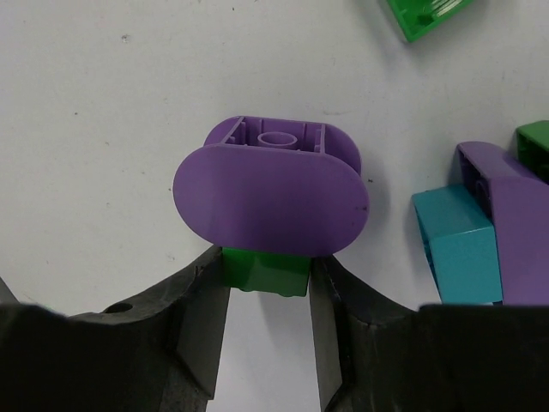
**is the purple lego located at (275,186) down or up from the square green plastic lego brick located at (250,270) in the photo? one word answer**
Up

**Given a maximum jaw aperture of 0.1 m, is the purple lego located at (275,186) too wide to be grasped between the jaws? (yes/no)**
No

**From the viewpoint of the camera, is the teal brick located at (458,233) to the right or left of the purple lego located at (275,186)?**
Right

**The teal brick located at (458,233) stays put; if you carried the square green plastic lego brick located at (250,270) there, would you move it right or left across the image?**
Right

